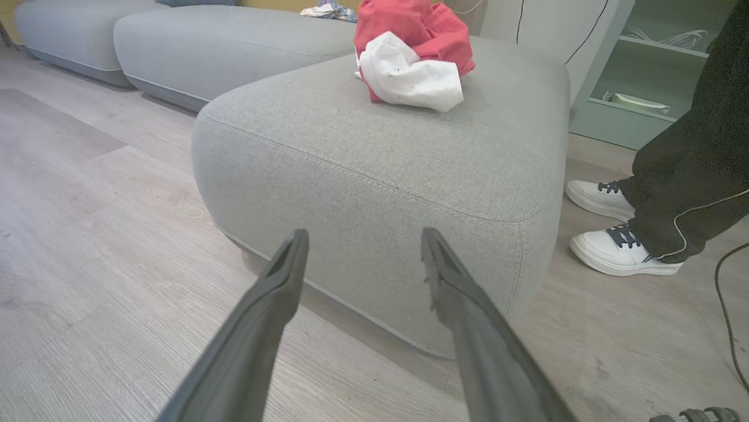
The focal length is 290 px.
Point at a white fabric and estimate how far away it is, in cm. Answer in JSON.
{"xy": [412, 82], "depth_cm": 36.6}
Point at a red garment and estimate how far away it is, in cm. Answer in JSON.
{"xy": [425, 24], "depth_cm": 42.8}
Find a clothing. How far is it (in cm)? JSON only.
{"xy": [685, 191], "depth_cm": 55.6}
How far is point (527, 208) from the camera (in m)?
0.298
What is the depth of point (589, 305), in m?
0.602
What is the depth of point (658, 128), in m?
1.222
